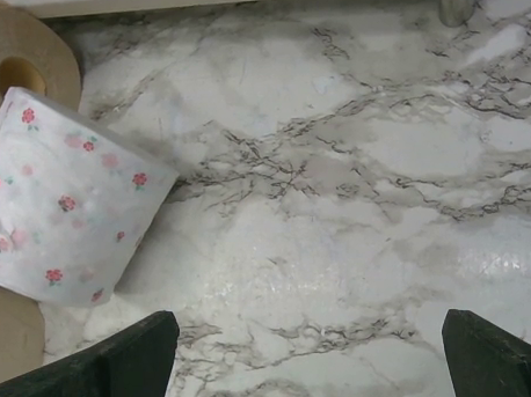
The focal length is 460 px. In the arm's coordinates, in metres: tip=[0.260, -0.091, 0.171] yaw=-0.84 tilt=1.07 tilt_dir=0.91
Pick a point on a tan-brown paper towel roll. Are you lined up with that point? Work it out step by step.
Tan-brown paper towel roll: at (7, 49)
Where the gripper would land, going straight down: (391, 327)
Offset right in the picture ~ -0.272 m
Offset up in the picture ~ 0.212 m
Picture right, in the arm's axes = (cos(yaw), sin(yaw)) = (cos(-0.84), sin(-0.84)) = (0.667, -0.745)
Picture up, in the arm's axes = (-sin(yaw), cos(yaw)) = (0.745, 0.667)
Move = offset right * picture right + offset up * picture up = -0.272 * (0.667, -0.745) + 0.212 * (0.745, 0.667) = (-0.023, 0.344) m
Goal = tip + move = (0.260, -0.091) + (-0.023, 0.344) = (0.237, 0.253) m
Length of the move = sqrt((-0.023)**2 + 0.344**2) = 0.345 m
Lined up (within 0.02 m)? 0.345 >= 0.02, so no
